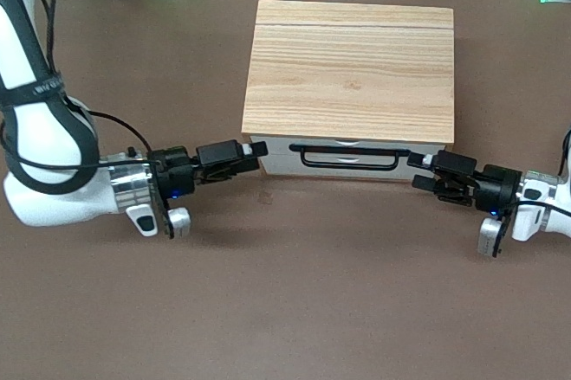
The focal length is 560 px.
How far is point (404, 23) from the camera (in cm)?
98.7
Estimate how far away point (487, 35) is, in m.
1.233
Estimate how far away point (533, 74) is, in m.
1.200
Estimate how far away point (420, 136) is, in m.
0.920
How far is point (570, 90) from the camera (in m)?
1.183
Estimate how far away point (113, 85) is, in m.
1.195
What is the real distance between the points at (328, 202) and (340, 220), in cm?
4.3
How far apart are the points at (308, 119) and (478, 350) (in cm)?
51.2
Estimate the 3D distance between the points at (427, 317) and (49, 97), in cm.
71.2
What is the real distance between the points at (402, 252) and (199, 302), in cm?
38.9
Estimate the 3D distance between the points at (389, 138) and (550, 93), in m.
0.458
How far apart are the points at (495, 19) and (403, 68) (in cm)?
39.9
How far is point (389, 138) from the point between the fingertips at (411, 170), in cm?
6.3
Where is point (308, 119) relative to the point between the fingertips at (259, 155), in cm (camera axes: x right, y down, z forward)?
7.6, -6.2, 3.3
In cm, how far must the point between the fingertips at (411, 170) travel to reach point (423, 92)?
13.7
